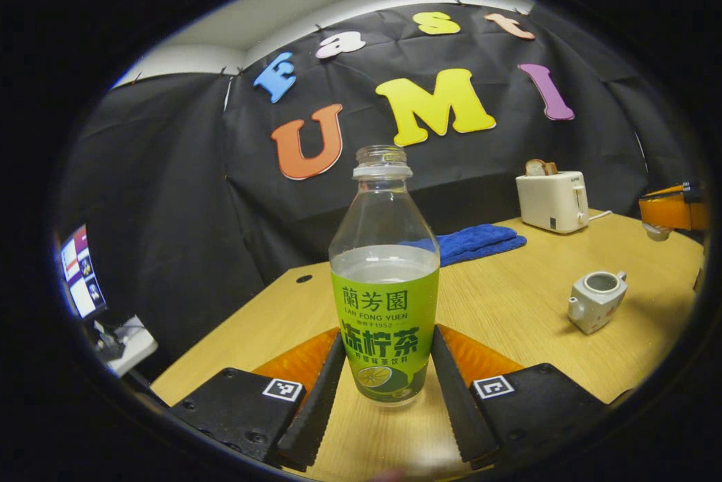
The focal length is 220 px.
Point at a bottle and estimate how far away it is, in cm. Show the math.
Pixel: (383, 251)
Endpoints: (332, 282), (438, 269)
Apparent size = √((438 - 332)² + (282 - 269)²) = 107 px
True size ≈ 5.5 cm
Distance = focal length × true size / apparent size = 220 × 5.5 / 107 = 11.3 cm
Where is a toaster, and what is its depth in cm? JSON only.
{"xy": [554, 210], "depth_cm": 43.0}
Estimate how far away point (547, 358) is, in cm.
15.0
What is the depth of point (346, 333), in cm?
11.3
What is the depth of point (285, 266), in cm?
84.3
